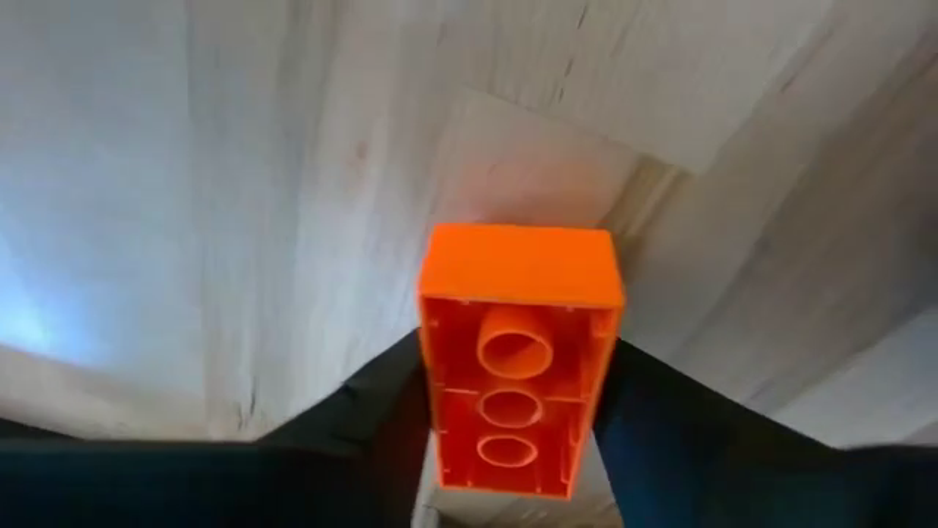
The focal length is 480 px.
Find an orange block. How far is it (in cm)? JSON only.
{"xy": [519, 295], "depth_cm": 7.1}
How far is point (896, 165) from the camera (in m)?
0.074
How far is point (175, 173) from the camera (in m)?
0.091
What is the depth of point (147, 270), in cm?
10.9
